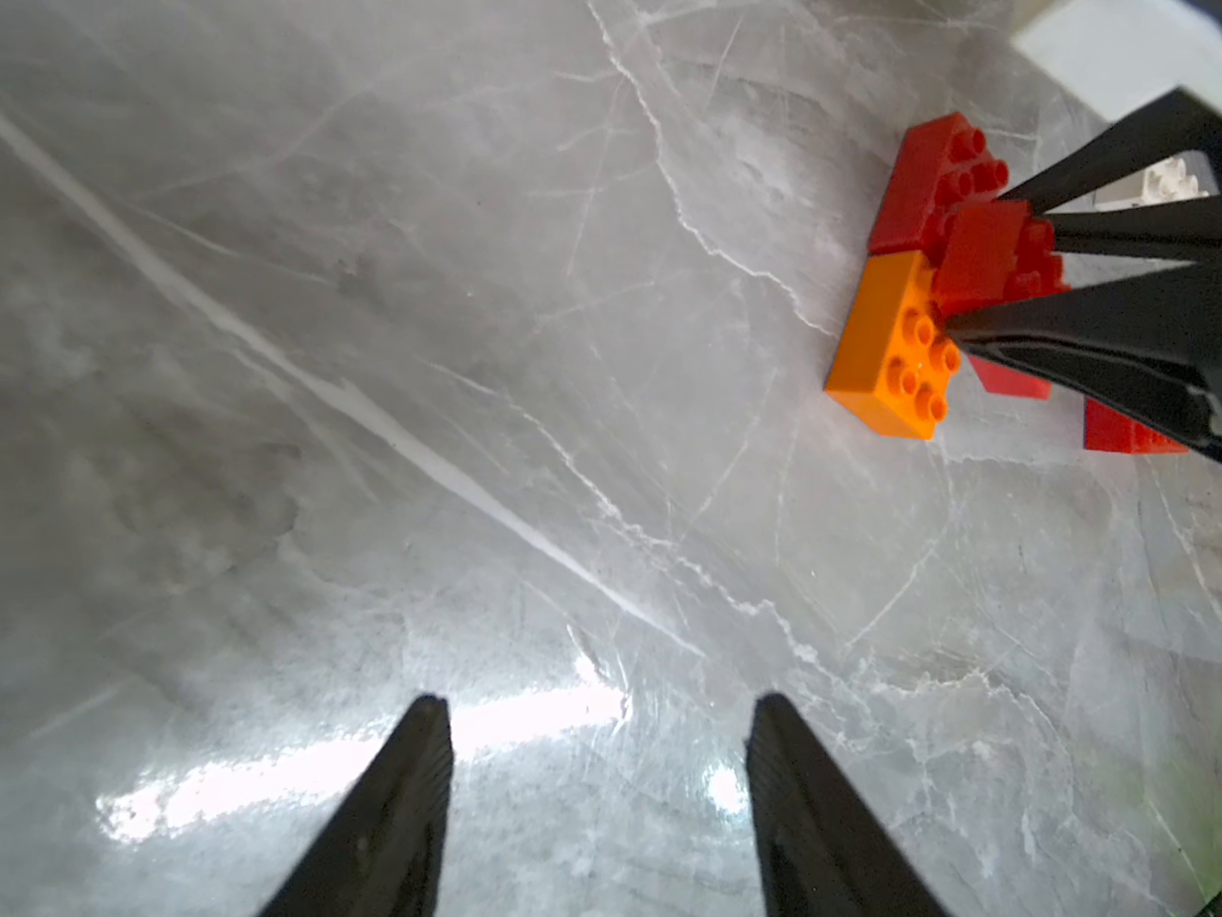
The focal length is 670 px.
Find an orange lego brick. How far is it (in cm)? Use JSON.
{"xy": [895, 361], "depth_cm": 20.3}
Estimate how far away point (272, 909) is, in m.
0.061
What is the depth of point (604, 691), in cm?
17.1
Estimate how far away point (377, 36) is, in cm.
14.2
